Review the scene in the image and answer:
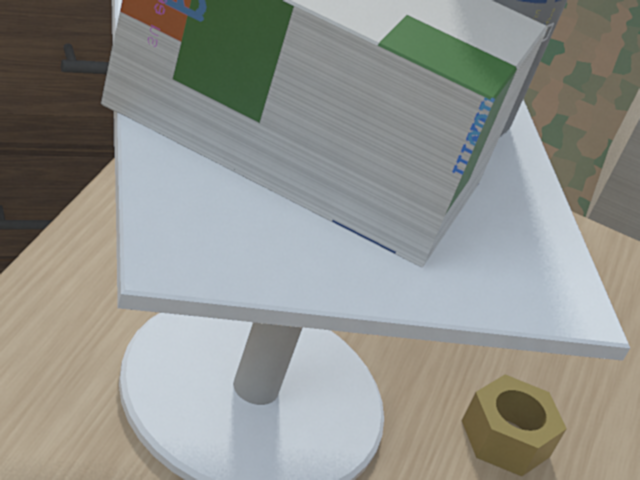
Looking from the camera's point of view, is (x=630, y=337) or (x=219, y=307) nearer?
(x=219, y=307)

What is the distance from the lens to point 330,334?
608 mm

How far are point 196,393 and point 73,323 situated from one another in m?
0.069

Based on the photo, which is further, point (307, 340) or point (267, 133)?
point (307, 340)

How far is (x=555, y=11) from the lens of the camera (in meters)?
0.465

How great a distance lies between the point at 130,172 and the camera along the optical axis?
1.403ft

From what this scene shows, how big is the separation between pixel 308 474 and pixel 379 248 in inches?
5.68

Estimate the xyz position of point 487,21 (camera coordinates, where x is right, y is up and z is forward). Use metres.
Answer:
(0.055, 0.072, 0.425)

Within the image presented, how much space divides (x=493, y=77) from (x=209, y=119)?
0.325ft

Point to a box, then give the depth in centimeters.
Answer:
(332, 99), 41.1 centimeters

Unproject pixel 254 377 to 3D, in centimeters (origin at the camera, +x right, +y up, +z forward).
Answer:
(-2.8, -5.9, 55.1)

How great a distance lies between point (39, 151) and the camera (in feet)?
4.730

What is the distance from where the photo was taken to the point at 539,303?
43.3 cm

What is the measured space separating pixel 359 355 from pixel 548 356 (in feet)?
0.341

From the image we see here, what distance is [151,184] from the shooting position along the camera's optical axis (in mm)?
426

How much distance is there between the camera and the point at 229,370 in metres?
0.572

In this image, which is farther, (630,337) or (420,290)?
(630,337)

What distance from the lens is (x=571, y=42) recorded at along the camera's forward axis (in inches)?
108.61
